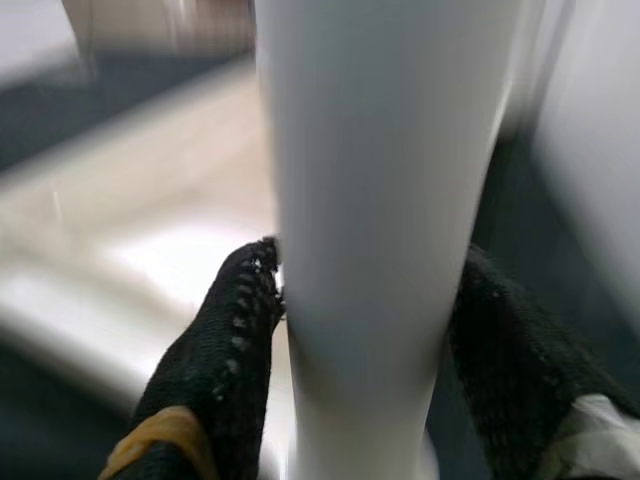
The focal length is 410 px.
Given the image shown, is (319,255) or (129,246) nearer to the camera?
(319,255)

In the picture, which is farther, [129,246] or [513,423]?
[129,246]

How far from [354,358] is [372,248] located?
0.024 metres

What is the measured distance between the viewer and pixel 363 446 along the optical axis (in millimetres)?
86

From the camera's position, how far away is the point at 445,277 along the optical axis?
0.069 meters

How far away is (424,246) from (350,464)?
0.056 meters

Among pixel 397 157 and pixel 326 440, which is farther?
pixel 326 440

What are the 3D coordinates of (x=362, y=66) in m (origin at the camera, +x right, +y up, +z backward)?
(0.005, 0.022, -0.053)

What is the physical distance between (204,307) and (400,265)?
0.034 metres

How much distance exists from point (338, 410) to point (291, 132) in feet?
0.184

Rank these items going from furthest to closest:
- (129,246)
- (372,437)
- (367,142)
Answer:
(129,246), (372,437), (367,142)

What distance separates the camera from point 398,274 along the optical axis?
6.5cm

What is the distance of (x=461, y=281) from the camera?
0.246ft

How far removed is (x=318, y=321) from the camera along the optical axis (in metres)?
0.074

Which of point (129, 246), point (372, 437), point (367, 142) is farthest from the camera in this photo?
point (129, 246)

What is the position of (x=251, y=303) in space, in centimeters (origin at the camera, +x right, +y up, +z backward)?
(-1.2, -1.1, -6.8)

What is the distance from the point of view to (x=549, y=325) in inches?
2.46

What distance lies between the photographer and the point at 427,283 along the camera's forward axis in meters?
0.067

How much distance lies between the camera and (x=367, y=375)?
7.6cm

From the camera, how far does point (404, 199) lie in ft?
0.192

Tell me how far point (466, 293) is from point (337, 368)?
0.028 metres

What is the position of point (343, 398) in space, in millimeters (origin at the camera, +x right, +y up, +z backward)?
(4, -32, -81)

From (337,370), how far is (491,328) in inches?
1.15
